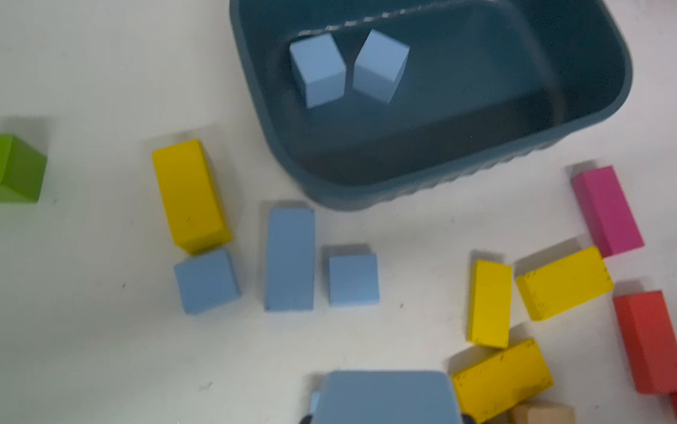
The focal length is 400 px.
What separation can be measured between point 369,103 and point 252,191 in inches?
4.08

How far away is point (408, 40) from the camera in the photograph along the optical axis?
31.6cm

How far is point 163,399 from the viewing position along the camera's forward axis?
0.802ft

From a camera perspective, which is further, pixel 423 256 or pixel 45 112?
pixel 45 112

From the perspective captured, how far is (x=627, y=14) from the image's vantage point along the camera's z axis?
1.113ft

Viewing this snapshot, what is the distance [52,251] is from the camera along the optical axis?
26.7 cm

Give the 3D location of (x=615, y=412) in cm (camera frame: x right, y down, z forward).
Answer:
(18.3, 12.3, 24.4)

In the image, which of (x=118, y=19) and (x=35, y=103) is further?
(x=118, y=19)

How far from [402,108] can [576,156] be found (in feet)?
0.469

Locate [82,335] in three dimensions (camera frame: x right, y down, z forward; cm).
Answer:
(-14.5, 6.6, 25.4)

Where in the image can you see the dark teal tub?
(440, 172)

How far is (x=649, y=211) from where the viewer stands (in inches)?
11.18

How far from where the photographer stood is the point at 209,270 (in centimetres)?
25.1

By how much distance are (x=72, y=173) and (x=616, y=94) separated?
0.356 meters

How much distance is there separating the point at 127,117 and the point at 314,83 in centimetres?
13.0

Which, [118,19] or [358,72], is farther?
[118,19]

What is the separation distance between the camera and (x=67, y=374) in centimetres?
24.8

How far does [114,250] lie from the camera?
26.8cm
